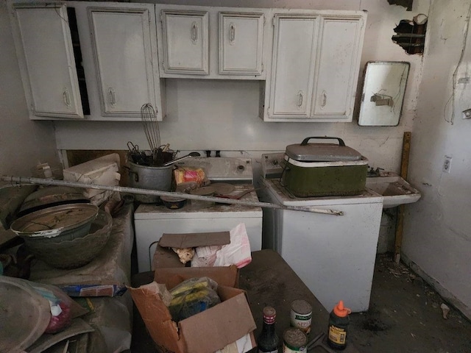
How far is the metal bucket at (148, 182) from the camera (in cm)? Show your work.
Endpoints: (129, 182), (172, 182)
Real size: about 28.4 cm
Size in pixels = 172 - 129 = 43 px
Focal length: about 270 px
Distance = focal length * real size / size in pixels = 270 * 28.4 / 43 = 178.3 cm
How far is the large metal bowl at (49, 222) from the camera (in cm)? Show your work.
Endpoints: (10, 228), (97, 214)
Real size: about 36.8 cm
Size in pixels = sqrt((97 - 10)^2 + (228 - 214)^2) = 88 px
Distance = focal length * real size / size in pixels = 270 * 36.8 / 88 = 112.9 cm
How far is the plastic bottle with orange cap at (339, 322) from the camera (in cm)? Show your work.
Endpoints: (341, 300), (335, 349)
Real size: about 15.8 cm
Size in pixels = sqrt((341 - 335)^2 + (349 - 300)^2) = 49 px
Distance = focal length * real size / size in pixels = 270 * 15.8 / 49 = 87.1 cm
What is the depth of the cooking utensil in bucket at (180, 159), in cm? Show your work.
Endpoints: (163, 164), (200, 153)
Real size: about 27.5 cm
Size in pixels = sqrt((200 - 163)^2 + (164 - 153)^2) = 39 px
Distance = focal length * real size / size in pixels = 270 * 27.5 / 39 = 190.4 cm
